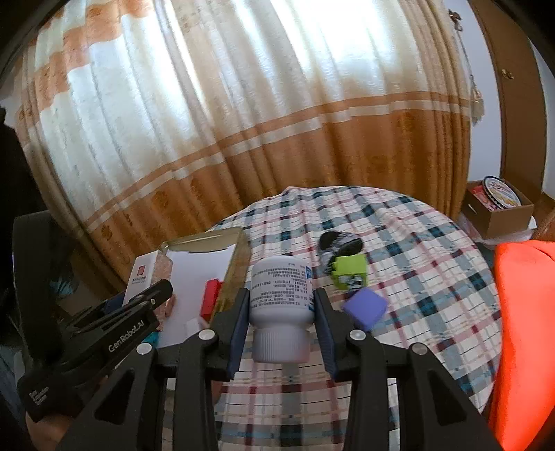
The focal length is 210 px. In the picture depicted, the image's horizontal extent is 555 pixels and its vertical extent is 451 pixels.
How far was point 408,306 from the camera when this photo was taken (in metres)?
0.202

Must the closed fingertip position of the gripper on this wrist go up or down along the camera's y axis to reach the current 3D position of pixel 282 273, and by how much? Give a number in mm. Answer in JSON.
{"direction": "up", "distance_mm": 19}

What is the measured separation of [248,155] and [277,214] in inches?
11.04

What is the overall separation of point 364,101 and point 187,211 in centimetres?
77.6

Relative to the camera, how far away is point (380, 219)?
0.336 m

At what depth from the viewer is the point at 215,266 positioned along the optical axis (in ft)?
1.199

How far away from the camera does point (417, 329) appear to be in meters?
0.176

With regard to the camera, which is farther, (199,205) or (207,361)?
(199,205)

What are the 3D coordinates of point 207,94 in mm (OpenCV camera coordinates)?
(-219, -438, 511)

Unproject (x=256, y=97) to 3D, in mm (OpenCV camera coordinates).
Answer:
(-66, -398, 503)

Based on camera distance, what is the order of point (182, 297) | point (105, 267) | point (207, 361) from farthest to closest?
point (105, 267), point (182, 297), point (207, 361)

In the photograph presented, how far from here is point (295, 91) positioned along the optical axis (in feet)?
1.561

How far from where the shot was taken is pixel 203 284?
0.334 m

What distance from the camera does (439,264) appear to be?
218 millimetres

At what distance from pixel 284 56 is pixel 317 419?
0.708 meters

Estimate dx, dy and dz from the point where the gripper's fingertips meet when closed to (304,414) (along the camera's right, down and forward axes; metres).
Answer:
(0.022, 0.128, 0.020)

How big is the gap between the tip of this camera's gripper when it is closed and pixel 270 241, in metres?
0.266

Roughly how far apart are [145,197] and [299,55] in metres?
0.712

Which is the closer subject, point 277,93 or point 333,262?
point 333,262

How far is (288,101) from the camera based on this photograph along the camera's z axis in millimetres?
508

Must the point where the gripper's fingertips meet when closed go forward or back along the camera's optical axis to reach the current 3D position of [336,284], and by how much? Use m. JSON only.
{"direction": "forward", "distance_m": 0.129}

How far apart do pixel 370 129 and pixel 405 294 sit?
1.959 feet

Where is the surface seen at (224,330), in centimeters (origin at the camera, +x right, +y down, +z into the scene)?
(-2.2, 3.7, 7.9)

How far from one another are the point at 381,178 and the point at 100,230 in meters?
1.256

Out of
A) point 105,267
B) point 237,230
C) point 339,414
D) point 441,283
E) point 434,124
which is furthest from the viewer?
point 105,267

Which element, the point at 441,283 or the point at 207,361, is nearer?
the point at 207,361

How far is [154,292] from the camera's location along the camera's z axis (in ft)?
0.512
